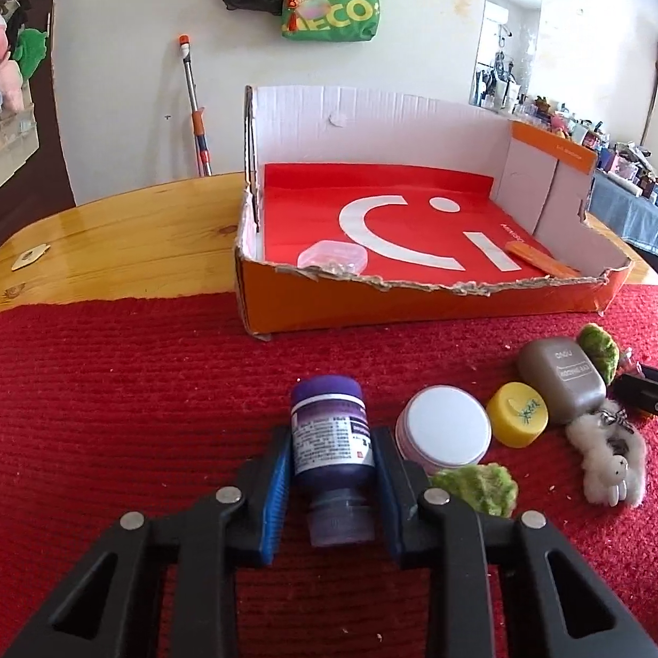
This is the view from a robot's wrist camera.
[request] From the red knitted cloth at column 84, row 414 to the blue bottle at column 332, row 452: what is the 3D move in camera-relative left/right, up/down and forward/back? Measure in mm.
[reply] right: 119 mm, down: 2 mm, back: 23 mm
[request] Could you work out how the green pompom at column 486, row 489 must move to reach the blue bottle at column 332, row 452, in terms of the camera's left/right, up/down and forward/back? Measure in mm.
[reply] left: 50 mm, up: 13 mm, forward: 7 mm
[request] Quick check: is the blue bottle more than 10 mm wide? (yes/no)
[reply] yes
